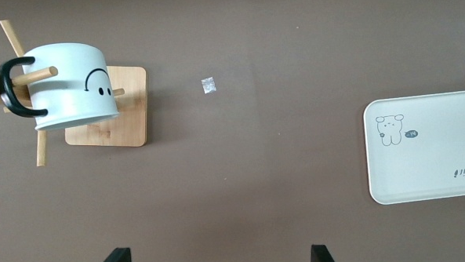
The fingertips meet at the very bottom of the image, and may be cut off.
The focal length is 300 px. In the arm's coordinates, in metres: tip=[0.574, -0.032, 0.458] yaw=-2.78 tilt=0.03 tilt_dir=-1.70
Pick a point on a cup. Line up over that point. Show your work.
Cup: pixel (71, 87)
Spot straight below the gripper: (234, 154)
Gap right in the image ≈ -0.175 m
Gap up in the image ≈ 0.112 m
Image right, in the arm's axes = (cos(yaw), sin(yaw)) = (cos(-2.78), sin(-2.78)) = (-0.935, -0.354)
Image up, in the arm's axes = (-sin(yaw), cos(yaw)) = (0.354, -0.935)
Move = gap right × image right + gap up × image up = -0.175 × (-0.935, -0.354) + 0.112 × (0.354, -0.935) = (0.203, -0.043) m
Goal = tip + move = (0.574, -0.032) + (0.203, -0.043) = (0.777, -0.075) m
Distance to move = √(0.203² + (-0.043)²) = 0.208 m
Lined up before the move (within 0.02 m)? 0.208 ≥ 0.02, so no
